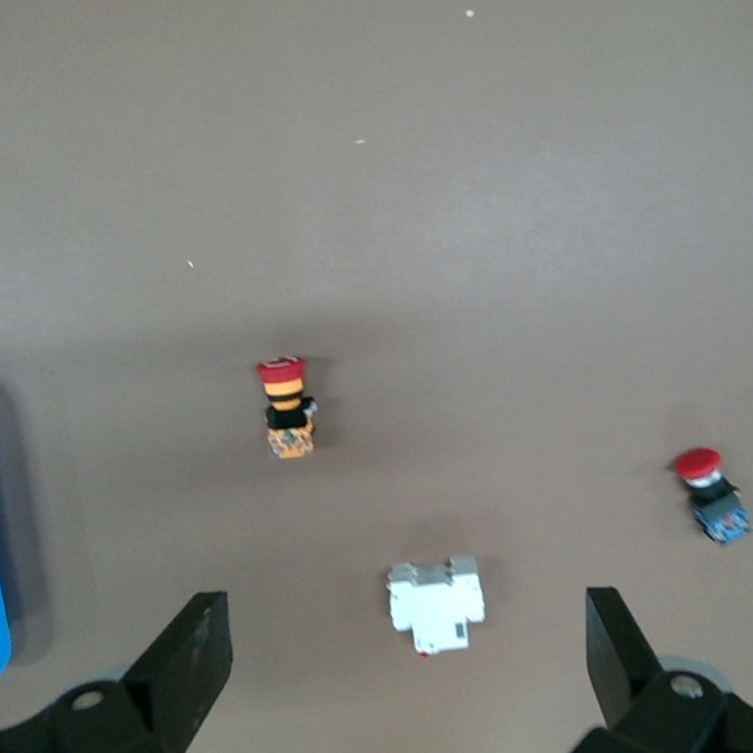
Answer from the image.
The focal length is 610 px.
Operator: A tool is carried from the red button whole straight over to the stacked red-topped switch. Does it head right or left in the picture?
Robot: left
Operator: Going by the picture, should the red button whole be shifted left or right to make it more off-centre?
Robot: right
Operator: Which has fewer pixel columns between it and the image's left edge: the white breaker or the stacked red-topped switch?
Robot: the stacked red-topped switch
